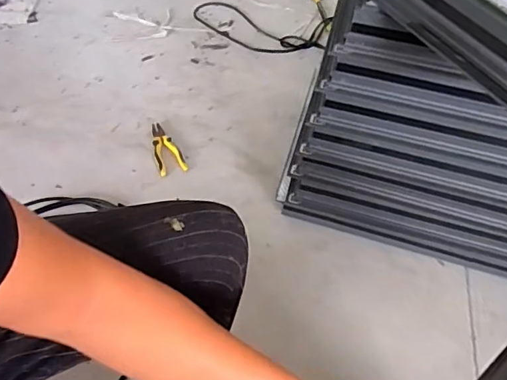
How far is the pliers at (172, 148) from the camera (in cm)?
133.8
